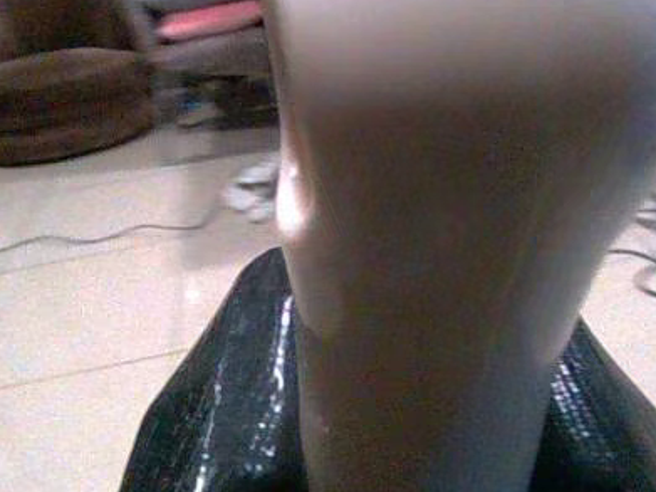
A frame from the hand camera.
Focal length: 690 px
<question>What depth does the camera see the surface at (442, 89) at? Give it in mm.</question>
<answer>49 millimetres.</answer>
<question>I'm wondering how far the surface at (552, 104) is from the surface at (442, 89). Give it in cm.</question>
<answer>0.9 centimetres.</answer>
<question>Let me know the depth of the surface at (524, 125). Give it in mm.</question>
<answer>51 millimetres.</answer>
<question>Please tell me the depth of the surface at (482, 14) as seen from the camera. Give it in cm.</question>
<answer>4.8 centimetres.</answer>
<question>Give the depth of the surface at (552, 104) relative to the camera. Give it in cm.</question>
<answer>5.0 centimetres.</answer>
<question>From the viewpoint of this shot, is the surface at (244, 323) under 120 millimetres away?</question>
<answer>Yes.</answer>
